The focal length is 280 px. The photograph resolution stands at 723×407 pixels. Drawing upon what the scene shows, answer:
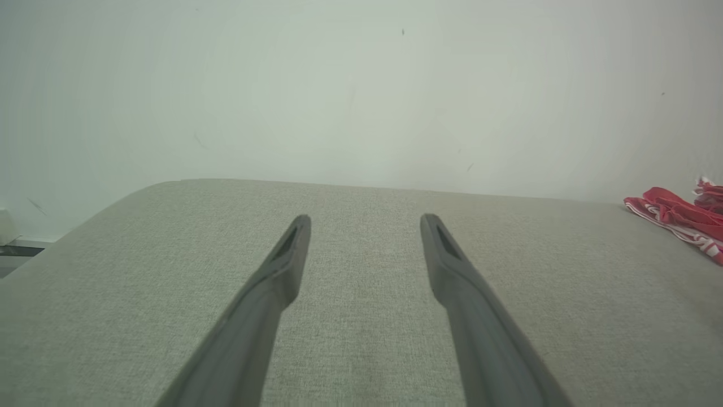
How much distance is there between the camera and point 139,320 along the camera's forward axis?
209mm

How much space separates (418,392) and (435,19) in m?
0.575

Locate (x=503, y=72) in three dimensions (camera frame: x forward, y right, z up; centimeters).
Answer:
(53.2, 28.0, 28.4)

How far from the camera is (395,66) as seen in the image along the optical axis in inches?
20.54

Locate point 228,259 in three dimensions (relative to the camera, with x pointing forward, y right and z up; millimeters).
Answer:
(273, -135, -45)

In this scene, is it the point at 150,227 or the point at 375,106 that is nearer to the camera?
the point at 150,227

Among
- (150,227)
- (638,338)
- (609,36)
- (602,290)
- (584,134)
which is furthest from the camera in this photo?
(584,134)

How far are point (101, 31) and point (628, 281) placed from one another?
2.919 feet

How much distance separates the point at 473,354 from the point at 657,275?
1.293ft

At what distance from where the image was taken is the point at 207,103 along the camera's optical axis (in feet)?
1.747

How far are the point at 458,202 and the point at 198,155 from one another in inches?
21.18

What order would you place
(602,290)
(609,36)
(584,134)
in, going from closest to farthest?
(602,290), (609,36), (584,134)

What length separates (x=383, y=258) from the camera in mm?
287

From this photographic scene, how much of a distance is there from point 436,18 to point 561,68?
275mm

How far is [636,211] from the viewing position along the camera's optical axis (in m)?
0.458

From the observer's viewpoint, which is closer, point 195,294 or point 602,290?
point 195,294

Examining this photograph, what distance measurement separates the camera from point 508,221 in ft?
1.261

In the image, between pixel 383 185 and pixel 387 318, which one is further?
pixel 383 185

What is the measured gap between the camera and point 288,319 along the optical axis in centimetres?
21.8

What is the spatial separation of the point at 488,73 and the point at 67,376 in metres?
0.699

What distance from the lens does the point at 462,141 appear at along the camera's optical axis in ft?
1.943

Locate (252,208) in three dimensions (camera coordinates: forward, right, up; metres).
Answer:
(0.362, -0.147, 0.009)

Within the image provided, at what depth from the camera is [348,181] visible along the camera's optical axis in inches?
24.52
